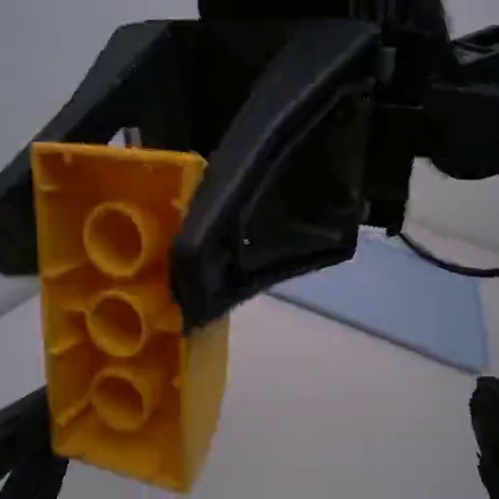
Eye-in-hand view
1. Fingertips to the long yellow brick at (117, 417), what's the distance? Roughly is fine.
36 millimeters.
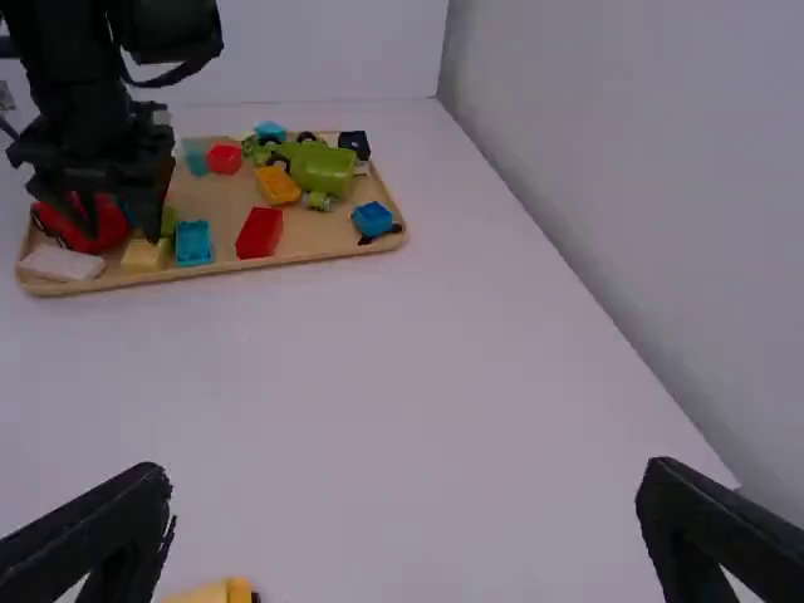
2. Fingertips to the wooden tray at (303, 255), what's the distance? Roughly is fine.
429 millimeters.
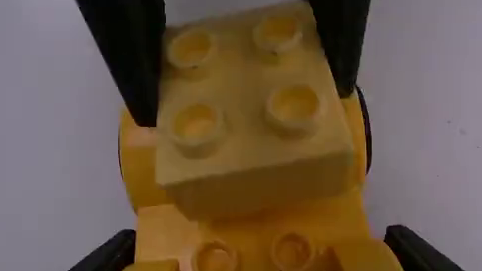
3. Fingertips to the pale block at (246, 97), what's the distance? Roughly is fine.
42 millimeters.
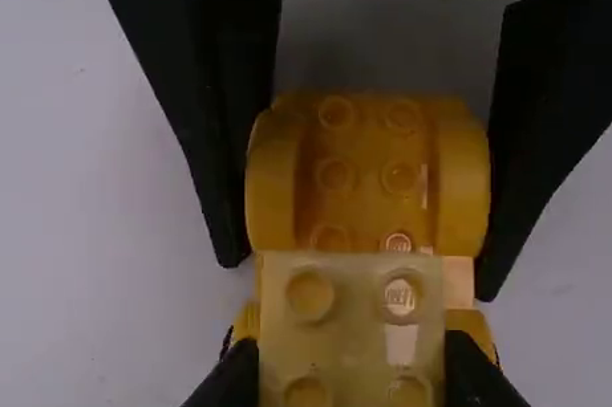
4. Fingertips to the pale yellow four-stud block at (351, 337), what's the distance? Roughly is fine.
10 millimeters.
